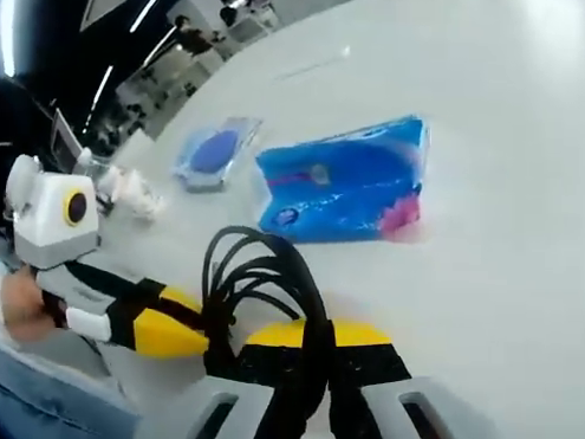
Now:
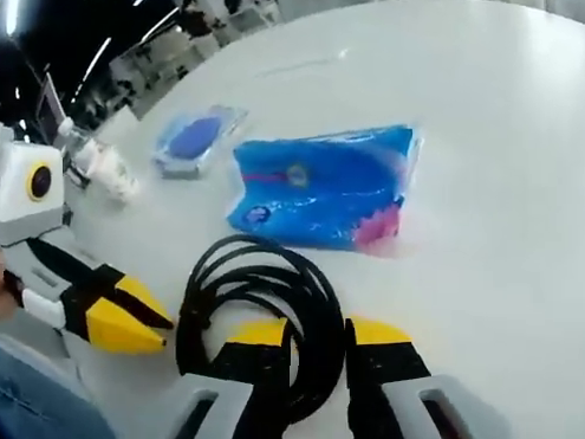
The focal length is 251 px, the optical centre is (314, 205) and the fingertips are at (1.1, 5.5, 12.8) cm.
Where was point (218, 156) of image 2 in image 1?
[240, 166]
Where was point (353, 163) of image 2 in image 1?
[370, 158]
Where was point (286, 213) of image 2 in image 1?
[313, 212]
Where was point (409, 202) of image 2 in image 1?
[426, 188]
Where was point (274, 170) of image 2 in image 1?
[298, 172]
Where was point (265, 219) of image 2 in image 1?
[293, 220]
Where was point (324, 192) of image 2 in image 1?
[346, 188]
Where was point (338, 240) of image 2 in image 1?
[365, 231]
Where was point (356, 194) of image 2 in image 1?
[376, 186]
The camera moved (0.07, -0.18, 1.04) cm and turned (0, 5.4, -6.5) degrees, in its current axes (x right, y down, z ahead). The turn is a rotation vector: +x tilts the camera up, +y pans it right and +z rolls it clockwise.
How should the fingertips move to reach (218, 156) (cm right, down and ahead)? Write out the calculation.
Match in image 1: (240, 166)
Lens distortion: small
Without the rotation = (240, 166) rotated by (0, -5.4, 6.5) degrees = (219, 155)
Shift in x = 219 − 218 = 1 px, too small to triangulate
Estimated depth ≈ 28.0 cm
Right of the camera ≈ -11.5 cm
Down from the camera ≈ -5.9 cm
From the fingertips = (right, down, depth) − fingertips = (-11.5, -5.9, 28.0) − (1.1, 5.5, 12.8) = (-12.6, -11.4, 15.2) cm
Between the fingers? no
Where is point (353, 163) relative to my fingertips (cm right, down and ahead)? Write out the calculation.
Match in image 1: (370, 158)
Lens distortion: small
Without the rotation = (370, 158) rotated by (0, -5.4, 6.5) degrees = (350, 164)
Shift in x = 350 − 353 = -3 px, too small to triangulate
Estimated depth ≈ 16.5 cm
Right of the camera = (x − centre x) × depth / focal length = (353 − 314) × 16.5 / 251 = 2.6 cm
Down from the camera = (y − centre y) × depth / focal length = (163 − 205) × 16.5 / 251 = -2.8 cm
From the fingertips = (right, down, depth) − fingertips = (2.6, -2.8, 16.5) − (1.1, 5.5, 12.8) = (1.5, -8.3, 3.7) cm
Between the fingers? no
